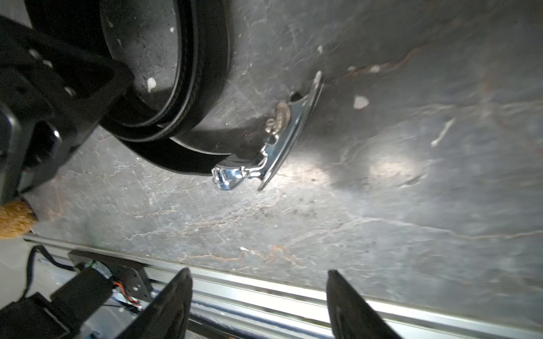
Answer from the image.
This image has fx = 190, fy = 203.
Question: Sideways adjustment for the aluminium rail at (440, 317)?
[A] right by 5.4in
[B] left by 5.4in
Answer: [A] right by 5.4in

Question: What would it take, sideways and vertically, for the arm to point at the silver buckle at (273, 140)?
[A] right by 0.2in and up by 1.9in
[B] right by 0.2in and down by 1.9in
Answer: [A] right by 0.2in and up by 1.9in

Question: Gripper pointing at the coiled black belt at (202, 73) with under 2in of offset from its axis?
[A] No
[B] Yes
Answer: [A] No

Question: Which direction along the image's vertical axis must the gripper shift to point at the aluminium rail at (440, 317)?
[A] down
[B] up
Answer: [A] down

